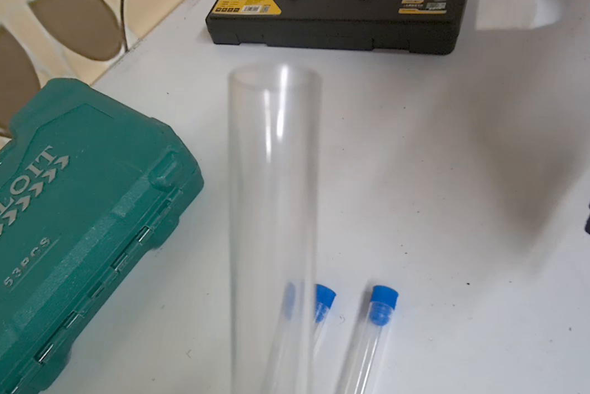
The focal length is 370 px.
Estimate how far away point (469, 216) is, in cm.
25.0
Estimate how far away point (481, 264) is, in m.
0.234
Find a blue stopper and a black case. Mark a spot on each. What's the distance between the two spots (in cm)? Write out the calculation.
Blue stopper: at (385, 297), depth ≈ 22.8 cm
Black case: at (370, 5), depth ≈ 33.1 cm
Offset in the image plane ≈ 23.0 cm
Depth offset = 33.1 - 22.8 = 10.3 cm
Total distance = √(offset in the image plane² + depth offset²) = √(23.0² + 10.3²) = 25.2 cm
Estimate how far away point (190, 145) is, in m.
0.341
